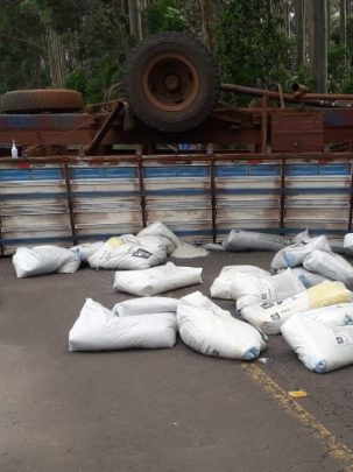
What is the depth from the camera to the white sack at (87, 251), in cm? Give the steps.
Opposite edges: (80, 260), (103, 241)
Physical span parallel to the image plane ≈ 32.5 cm
Span in the image = √((103 - 80)² + (260 - 241)²) = 30 px
Focal length ≈ 640 px
Depth = focal length × physical span / span in the image = 640 × 32.5 / 30 = 693.3 cm
